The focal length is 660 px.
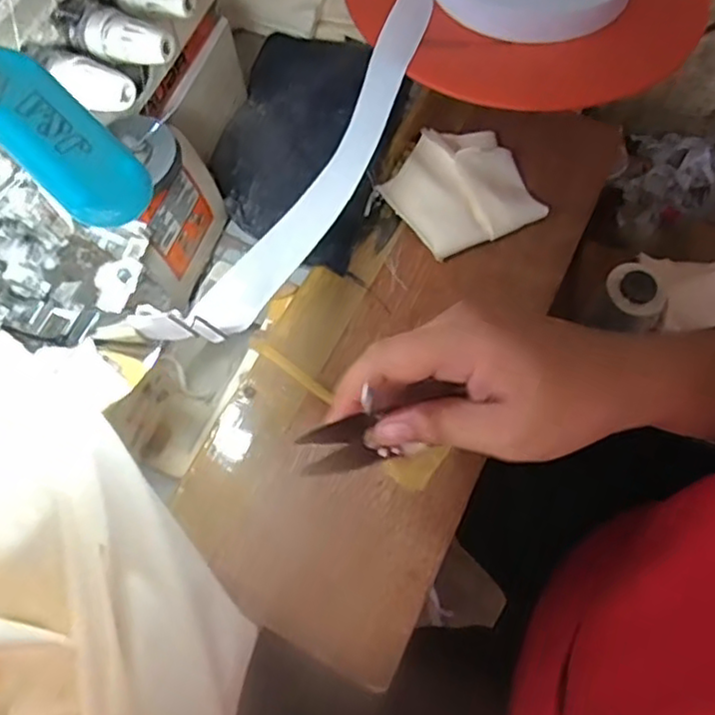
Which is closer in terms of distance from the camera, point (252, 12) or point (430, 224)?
point (430, 224)

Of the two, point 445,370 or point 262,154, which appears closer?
point 445,370

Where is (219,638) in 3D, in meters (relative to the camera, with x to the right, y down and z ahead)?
(-0.069, 0.139, 0.368)

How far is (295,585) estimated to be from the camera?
37.7 centimetres

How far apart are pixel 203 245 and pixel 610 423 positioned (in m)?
0.269

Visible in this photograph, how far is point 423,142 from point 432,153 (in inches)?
0.40

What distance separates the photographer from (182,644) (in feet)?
1.167

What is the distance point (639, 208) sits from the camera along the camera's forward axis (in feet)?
3.573

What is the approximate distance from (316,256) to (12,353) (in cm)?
18.0

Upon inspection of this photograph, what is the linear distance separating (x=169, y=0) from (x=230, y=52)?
0.135 m

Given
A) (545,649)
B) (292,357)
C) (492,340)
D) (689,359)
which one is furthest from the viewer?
(545,649)

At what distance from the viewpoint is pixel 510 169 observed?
45.1cm

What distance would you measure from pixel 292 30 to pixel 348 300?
0.774 ft

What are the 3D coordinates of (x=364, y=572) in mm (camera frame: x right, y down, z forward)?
(5, 112, 379)

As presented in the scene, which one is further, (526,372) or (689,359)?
(689,359)

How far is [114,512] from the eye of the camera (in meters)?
0.327

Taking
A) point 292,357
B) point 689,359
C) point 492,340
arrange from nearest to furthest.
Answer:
point 492,340 < point 689,359 < point 292,357

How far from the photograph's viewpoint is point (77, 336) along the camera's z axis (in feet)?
1.045

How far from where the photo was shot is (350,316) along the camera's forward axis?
1.385 ft

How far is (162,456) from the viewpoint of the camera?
0.405 metres

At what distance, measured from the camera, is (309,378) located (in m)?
0.410

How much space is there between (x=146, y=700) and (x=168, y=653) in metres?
0.020

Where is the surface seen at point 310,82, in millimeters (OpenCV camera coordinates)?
(-35, -203, 462)
